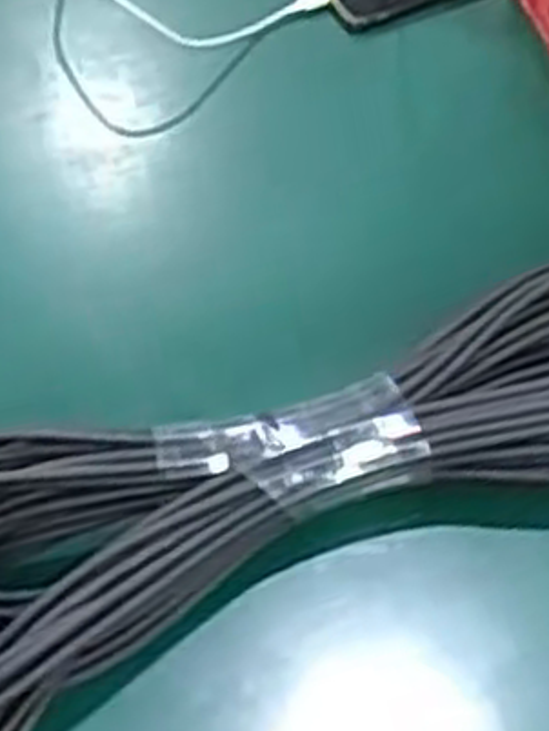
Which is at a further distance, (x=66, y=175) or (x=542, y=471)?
(x=66, y=175)

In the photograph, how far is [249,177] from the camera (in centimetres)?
87.8

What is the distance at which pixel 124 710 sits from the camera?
0.644 meters

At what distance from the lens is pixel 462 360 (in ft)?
2.277

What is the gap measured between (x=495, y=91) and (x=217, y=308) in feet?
0.760

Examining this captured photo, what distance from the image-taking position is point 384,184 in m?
0.869

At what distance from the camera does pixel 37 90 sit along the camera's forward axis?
35.02 inches

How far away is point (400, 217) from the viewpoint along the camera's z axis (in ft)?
2.837

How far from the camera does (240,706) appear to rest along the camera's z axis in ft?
2.132

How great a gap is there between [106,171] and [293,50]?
0.153 metres

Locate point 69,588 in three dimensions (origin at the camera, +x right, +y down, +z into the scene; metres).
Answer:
(-0.095, 0.104, 0.633)

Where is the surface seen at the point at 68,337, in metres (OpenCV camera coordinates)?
(-0.133, -0.018, 0.881)

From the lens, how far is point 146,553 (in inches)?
25.59

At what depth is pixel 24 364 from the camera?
0.878 m

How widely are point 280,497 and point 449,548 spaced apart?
0.094 metres

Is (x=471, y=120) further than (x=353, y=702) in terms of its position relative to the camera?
Yes

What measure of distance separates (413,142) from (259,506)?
31.5cm

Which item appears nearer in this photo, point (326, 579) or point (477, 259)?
point (326, 579)

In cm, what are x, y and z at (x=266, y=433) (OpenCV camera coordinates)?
(-0.4, 3.4, 66.2)

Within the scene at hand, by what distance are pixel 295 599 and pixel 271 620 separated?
0.016 meters

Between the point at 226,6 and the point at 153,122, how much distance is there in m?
0.105
